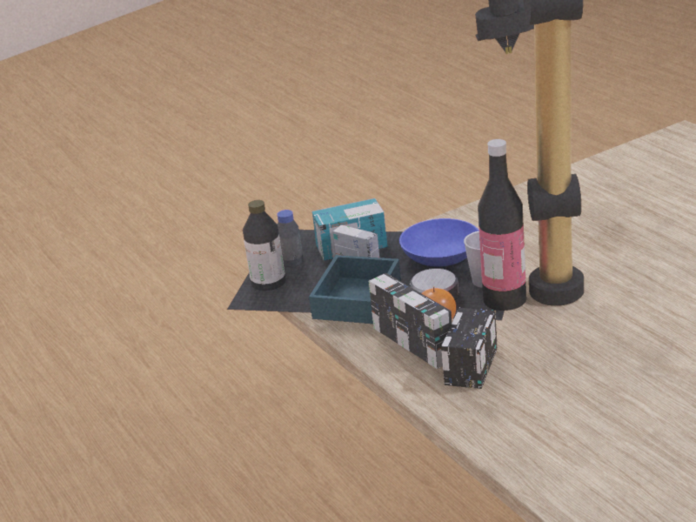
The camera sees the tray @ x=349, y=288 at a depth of 2.30 meters.
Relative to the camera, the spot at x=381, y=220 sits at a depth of 2.39 meters.
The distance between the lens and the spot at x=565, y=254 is 2.15 meters.
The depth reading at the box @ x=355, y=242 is 2.33 meters.
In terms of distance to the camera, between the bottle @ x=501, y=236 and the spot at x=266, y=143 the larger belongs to the spot at x=266, y=143.
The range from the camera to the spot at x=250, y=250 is 2.29 meters.
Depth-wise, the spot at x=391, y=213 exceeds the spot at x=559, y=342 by 1.79 meters.
